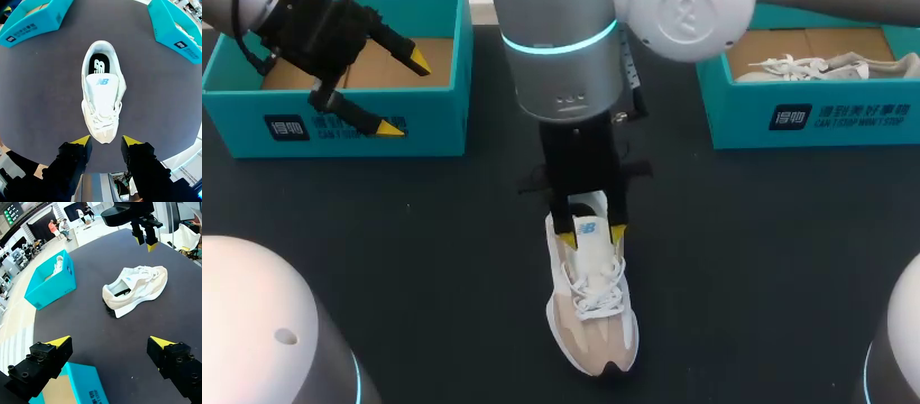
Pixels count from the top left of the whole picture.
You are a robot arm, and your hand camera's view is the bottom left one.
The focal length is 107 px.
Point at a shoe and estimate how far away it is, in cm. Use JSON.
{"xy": [136, 287], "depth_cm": 32.6}
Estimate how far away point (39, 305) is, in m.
0.54
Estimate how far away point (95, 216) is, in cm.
598.0
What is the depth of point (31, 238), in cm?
530.2
